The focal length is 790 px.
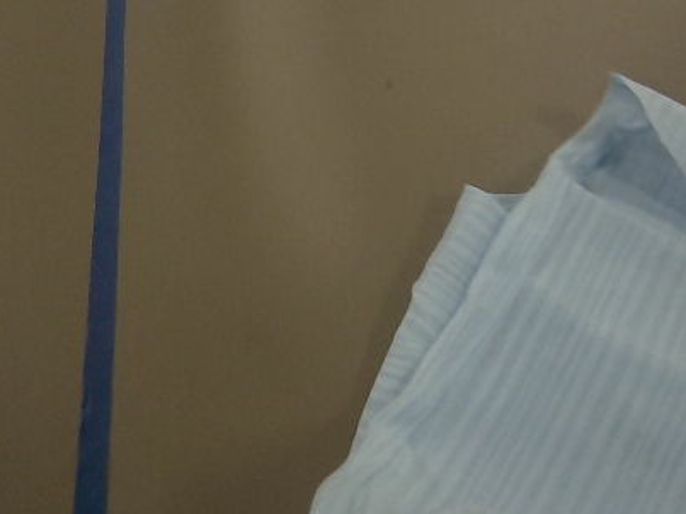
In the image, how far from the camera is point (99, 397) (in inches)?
10.47

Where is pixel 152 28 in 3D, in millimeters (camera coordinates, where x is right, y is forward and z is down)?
(-97, 395, -116)

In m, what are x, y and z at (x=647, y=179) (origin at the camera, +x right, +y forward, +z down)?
(0.113, 0.295, -0.029)

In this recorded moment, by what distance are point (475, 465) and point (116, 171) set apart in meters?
0.19

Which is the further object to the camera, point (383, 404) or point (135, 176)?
point (135, 176)

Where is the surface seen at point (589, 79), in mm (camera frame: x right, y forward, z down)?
(105, 336, -76)

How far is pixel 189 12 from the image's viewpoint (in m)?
0.40

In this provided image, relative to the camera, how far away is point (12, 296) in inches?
11.68

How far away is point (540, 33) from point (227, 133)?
150 mm

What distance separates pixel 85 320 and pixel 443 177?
14.5cm

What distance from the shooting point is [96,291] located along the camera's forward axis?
0.29 meters

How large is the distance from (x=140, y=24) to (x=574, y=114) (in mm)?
221

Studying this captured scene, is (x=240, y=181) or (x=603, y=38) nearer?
(x=240, y=181)

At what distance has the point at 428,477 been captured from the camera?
236mm

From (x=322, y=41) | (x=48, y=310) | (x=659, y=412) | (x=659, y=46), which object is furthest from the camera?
(x=322, y=41)

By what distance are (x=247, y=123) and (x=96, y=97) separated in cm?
7.9

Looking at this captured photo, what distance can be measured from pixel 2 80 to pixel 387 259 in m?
0.23

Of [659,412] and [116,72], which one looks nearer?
[659,412]

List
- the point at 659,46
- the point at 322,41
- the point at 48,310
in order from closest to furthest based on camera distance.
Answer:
the point at 48,310 < the point at 659,46 < the point at 322,41

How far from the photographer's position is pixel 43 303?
29.3cm

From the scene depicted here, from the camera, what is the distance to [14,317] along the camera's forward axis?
29.1 cm

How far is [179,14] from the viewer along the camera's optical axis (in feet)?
1.31

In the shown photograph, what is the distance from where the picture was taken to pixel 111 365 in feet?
0.90
